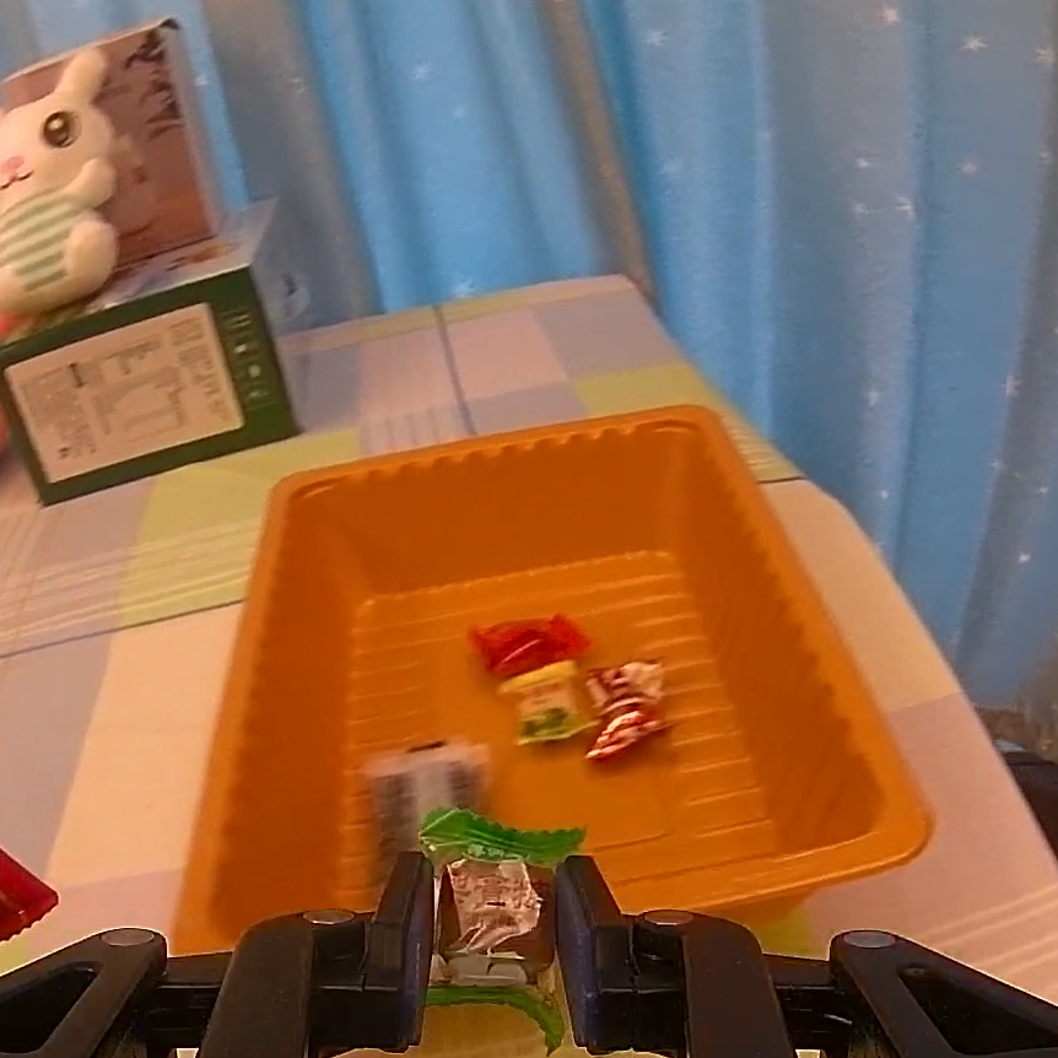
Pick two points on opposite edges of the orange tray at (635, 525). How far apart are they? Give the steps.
Actual size ≈ 21.6 cm
Edges: (224, 691), (849, 654)
Size in the image = sqrt((849 - 224)^2 + (691 - 654)^2) = 626 px
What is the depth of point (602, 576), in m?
0.442
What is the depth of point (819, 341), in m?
0.839
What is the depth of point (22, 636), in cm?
49.2
